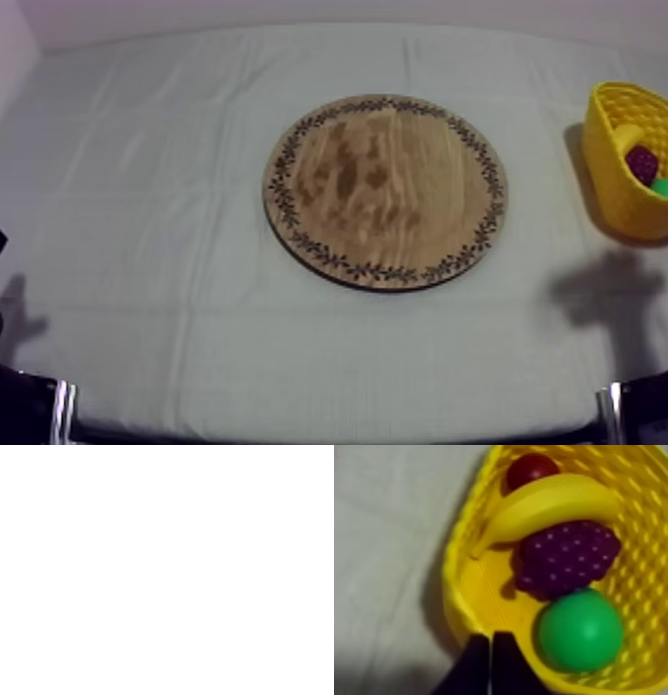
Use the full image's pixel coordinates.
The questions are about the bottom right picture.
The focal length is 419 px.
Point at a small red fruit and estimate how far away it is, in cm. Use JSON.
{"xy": [529, 470], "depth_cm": 34.3}
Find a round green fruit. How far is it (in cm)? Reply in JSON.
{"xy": [580, 631], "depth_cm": 30.0}
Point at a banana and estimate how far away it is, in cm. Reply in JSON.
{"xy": [548, 507], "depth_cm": 31.5}
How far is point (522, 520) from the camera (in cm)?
31.5
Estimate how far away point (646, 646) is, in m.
0.302
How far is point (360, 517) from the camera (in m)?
0.318
